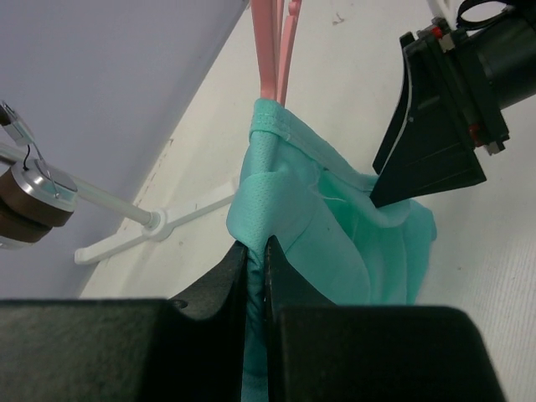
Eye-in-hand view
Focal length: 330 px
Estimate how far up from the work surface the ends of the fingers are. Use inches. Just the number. 13.4
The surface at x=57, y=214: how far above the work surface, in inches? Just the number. 9.6
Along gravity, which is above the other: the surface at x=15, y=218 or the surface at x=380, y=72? surface at x=15, y=218
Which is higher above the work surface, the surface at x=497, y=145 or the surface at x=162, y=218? surface at x=497, y=145
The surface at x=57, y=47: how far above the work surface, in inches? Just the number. 9.7
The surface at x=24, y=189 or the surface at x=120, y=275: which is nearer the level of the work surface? surface at x=120, y=275
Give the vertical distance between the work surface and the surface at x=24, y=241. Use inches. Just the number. 9.7
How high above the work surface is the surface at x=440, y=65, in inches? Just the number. 11.9
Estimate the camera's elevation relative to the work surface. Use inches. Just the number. 18.6
